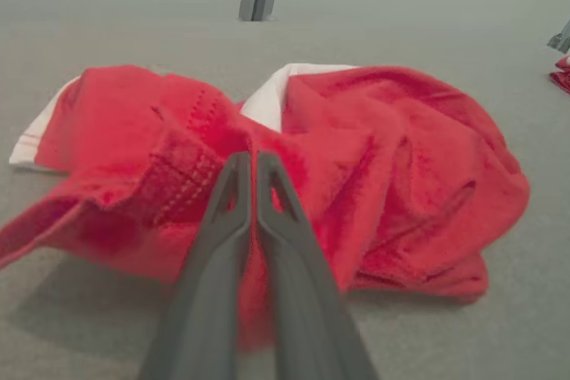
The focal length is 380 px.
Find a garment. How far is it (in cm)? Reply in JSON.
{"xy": [389, 145], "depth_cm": 15.9}
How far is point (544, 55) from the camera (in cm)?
50.2
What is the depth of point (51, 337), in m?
0.14
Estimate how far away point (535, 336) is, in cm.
18.0
